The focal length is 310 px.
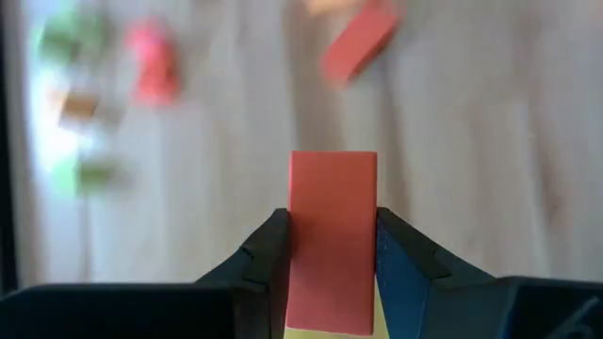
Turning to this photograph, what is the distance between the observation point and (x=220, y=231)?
276 mm

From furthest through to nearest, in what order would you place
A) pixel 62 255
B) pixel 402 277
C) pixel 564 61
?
pixel 62 255, pixel 564 61, pixel 402 277

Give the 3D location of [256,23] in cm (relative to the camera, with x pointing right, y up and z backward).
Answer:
(-4.1, 13.2, -26.9)

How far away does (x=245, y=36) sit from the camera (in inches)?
10.69

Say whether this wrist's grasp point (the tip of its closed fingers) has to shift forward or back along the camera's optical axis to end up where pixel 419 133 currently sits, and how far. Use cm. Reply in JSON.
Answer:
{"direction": "forward", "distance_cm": 12.8}

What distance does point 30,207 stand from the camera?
0.328 meters

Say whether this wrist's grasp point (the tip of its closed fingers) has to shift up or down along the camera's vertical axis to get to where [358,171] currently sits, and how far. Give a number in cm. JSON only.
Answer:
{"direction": "up", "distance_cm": 1.9}

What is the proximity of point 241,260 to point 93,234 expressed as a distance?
0.316 m

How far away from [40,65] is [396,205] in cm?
39.5

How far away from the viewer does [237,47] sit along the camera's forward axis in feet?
0.896

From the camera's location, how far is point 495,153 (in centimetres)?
22.5

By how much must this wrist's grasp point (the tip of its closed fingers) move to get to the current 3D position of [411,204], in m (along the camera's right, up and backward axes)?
(0.074, -0.006, -0.129)

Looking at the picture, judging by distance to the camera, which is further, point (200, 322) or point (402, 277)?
point (402, 277)

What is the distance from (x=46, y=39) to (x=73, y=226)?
0.200 m

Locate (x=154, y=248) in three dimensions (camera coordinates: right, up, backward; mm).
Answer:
(-143, -73, -292)

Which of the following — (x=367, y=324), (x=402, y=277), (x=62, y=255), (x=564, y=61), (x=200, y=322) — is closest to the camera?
(x=200, y=322)

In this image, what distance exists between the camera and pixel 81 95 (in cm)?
31.1

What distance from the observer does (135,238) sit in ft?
0.975

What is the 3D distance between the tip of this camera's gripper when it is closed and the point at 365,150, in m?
0.148

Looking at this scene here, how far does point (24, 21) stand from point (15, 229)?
22.7cm

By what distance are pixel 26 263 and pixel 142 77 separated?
0.786ft

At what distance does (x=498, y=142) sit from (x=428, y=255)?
0.196 m

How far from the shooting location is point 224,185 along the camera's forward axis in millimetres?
275

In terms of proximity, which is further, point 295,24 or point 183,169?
point 183,169

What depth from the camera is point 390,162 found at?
0.795ft

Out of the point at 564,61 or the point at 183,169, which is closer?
the point at 564,61

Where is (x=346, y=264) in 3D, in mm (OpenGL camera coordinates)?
(14, -31, -102)
